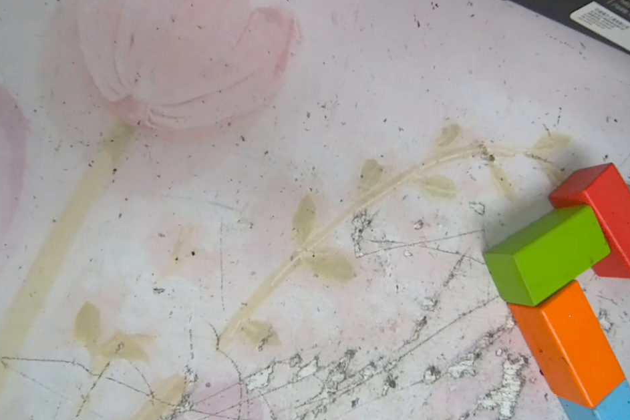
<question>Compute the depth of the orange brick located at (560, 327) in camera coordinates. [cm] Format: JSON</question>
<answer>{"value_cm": 24.5}</answer>
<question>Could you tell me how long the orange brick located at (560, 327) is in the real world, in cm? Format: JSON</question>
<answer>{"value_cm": 6.0}</answer>
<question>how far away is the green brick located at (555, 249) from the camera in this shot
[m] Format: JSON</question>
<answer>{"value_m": 0.249}</answer>
